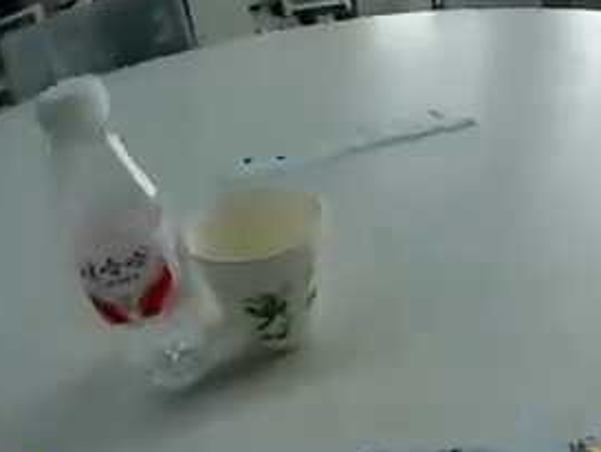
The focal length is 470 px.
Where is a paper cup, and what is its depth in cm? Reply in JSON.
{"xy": [263, 294], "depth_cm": 23.5}
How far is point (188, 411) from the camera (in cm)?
24.7
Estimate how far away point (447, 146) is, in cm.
45.8
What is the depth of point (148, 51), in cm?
92.1
